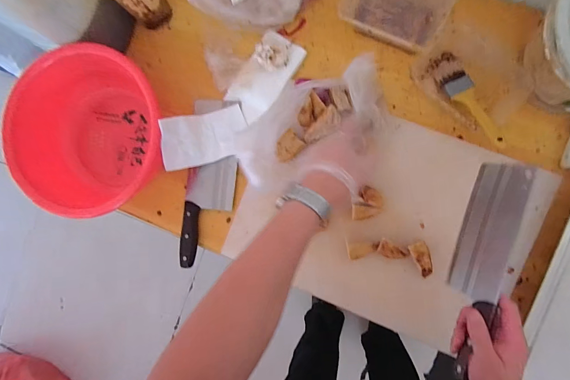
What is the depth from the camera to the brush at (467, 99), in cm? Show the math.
Edge pixels: (435, 59), (501, 146)
Actual size parallel to the image plane ≈ 17.5 cm
Size in pixels = √((501 - 435)² + (146 - 59)²) = 109 px
Focal length ≈ 320 px
Depth = focal length · actual size / size in pixels = 320 · 17.5 / 109 = 51.4 cm
